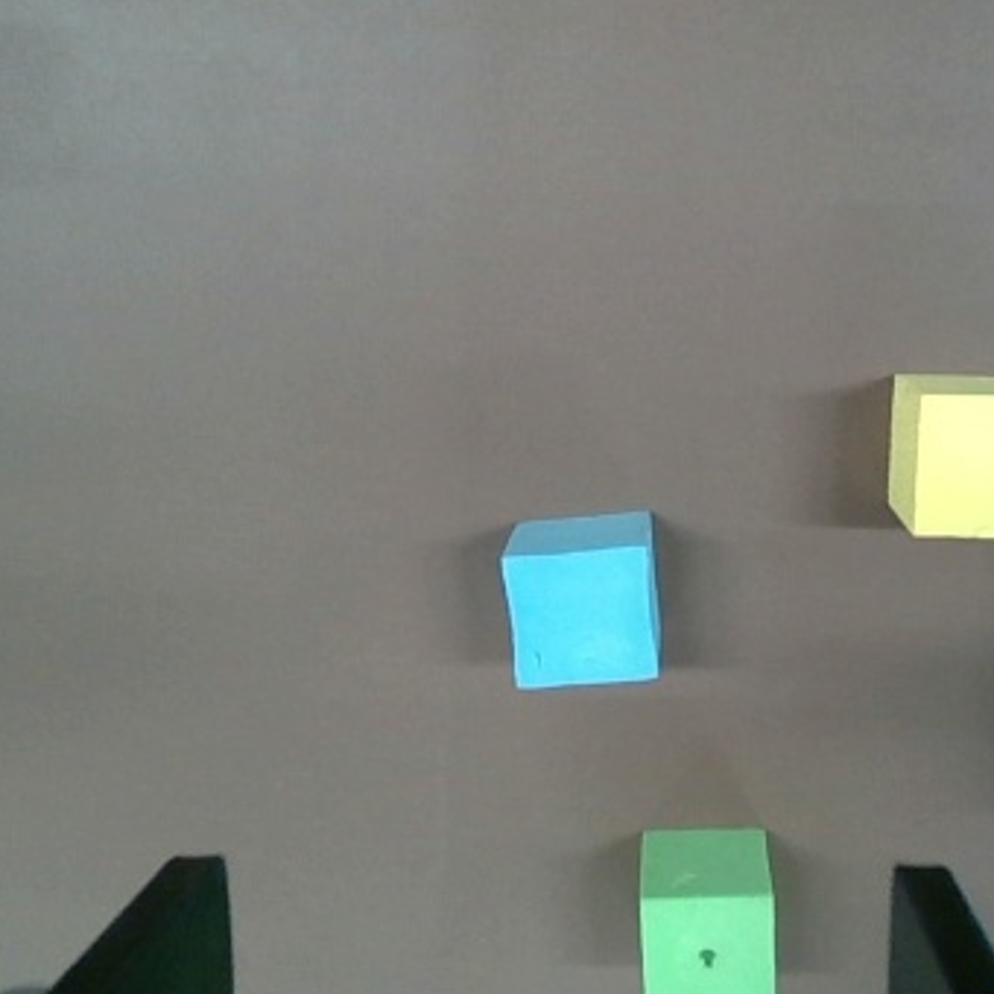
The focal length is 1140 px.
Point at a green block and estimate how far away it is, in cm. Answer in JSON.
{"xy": [703, 922], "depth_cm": 51.2}
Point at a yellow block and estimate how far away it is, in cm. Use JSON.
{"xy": [986, 460], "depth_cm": 45.4}
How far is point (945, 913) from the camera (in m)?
0.13
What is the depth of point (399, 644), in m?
0.54
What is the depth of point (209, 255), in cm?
50.4
